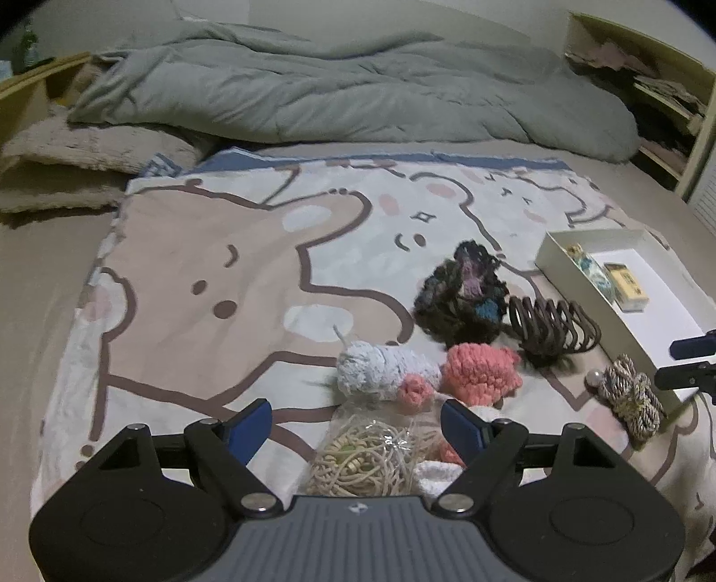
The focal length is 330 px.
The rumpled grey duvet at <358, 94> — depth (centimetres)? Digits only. 60.6
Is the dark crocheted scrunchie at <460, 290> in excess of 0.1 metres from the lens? yes
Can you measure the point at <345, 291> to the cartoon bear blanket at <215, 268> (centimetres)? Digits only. 14.9
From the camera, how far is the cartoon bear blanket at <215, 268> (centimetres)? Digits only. 34.5
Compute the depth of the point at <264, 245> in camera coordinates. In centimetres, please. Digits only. 37.4
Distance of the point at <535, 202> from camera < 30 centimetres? no
